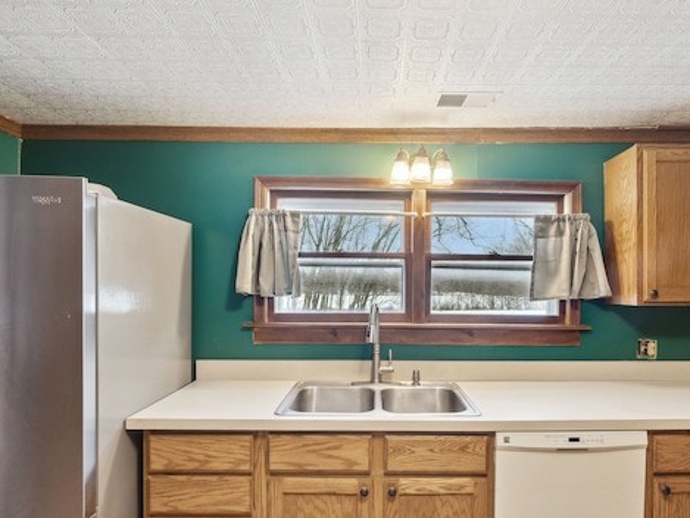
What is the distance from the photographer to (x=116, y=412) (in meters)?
1.75

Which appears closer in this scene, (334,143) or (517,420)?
(517,420)

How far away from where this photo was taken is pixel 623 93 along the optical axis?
76.9 inches

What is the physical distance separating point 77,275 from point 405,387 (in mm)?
1478

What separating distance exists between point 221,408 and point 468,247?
4.84ft

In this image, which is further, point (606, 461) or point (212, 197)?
point (212, 197)

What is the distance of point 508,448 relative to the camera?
1707mm

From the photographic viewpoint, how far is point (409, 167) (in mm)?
2402

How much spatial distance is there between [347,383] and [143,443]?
3.14ft

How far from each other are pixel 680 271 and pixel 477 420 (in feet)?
4.00

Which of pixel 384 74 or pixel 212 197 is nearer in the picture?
pixel 384 74

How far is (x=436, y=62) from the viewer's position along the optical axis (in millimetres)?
1745

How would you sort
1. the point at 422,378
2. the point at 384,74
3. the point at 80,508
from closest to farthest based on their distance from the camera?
the point at 80,508, the point at 384,74, the point at 422,378

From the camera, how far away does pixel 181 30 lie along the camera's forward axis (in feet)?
5.29

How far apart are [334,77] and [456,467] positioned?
1592 mm

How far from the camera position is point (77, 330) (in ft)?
5.18

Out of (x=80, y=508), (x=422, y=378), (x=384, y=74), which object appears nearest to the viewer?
(x=80, y=508)

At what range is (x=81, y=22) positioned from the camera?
160 centimetres

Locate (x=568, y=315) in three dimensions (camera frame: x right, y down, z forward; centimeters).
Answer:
(119, 30, 239)

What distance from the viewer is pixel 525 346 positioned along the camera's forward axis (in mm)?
2412

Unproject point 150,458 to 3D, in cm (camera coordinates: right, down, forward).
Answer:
(-73, 76, 183)

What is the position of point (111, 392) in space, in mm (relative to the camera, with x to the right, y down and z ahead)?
(-808, 468, 1710)

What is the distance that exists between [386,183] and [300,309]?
2.70 feet
